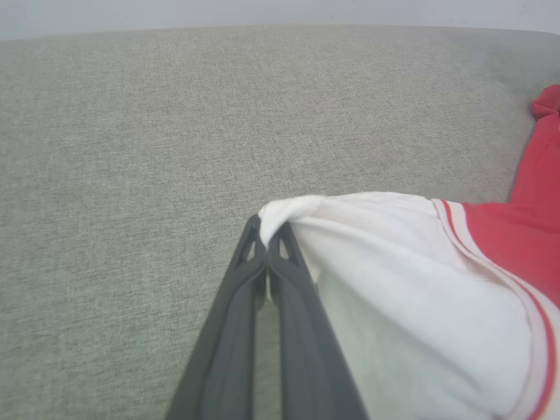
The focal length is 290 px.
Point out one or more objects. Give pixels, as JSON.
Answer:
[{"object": "bunched white cloth", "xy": [404, 263]}, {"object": "pale wall", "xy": [200, 15]}]

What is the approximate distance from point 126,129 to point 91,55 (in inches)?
4.99

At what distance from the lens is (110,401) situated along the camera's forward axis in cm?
11.4

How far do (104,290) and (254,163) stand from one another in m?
0.109

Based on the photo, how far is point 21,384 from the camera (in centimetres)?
11.3

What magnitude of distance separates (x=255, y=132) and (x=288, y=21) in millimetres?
436

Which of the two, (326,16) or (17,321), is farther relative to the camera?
(326,16)

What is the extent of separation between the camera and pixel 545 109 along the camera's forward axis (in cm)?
25.1

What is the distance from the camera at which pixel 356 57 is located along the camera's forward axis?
28.2 cm

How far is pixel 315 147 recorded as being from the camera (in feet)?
0.653

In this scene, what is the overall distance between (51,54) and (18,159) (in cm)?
14.7

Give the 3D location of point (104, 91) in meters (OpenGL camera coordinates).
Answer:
(-0.137, 0.093, -0.219)

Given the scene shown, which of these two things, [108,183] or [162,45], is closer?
[108,183]

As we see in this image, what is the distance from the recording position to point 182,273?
0.469 ft

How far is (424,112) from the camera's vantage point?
23.5 centimetres

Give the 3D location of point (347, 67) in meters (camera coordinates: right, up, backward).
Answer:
(0.065, 0.137, -0.268)

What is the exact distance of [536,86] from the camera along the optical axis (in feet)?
0.936
